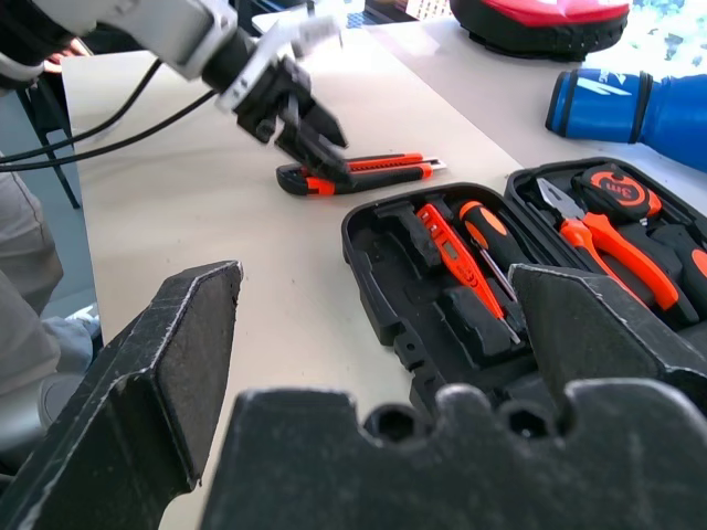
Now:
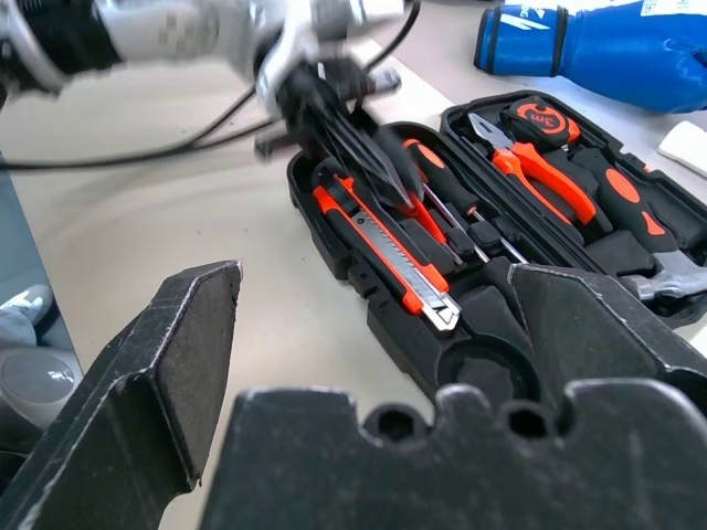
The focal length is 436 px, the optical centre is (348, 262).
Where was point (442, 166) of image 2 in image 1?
[505, 232]
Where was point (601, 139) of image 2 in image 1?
[687, 215]
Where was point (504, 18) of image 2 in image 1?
[581, 81]
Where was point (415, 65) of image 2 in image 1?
[485, 125]
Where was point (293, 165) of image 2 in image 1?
[348, 219]
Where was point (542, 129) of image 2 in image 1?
[619, 200]
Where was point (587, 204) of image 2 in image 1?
[667, 287]
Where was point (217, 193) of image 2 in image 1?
[270, 241]
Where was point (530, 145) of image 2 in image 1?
[604, 216]
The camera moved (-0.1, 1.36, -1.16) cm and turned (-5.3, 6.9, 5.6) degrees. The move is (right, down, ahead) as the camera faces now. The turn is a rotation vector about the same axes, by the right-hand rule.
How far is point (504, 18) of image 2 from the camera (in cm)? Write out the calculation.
Match in image 1: (581, 81)
Lens distortion: small
Corrected for the turn = (581, 81) rotated by (5.3, -6.9, -5.6) degrees = (506, 23)
Shift in y = 23 - 18 = 5 px, too small to triangulate
Depth by eye ≈ 39.5 cm
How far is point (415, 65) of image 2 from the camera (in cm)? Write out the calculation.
Match in image 1: (485, 125)
Lens distortion: small
Corrected for the turn = (485, 125) rotated by (5.3, -6.9, -5.6) degrees = (417, 73)
Shift in y = 73 - 65 = 8 px, too small to triangulate
Depth by eye ≈ 42.4 cm
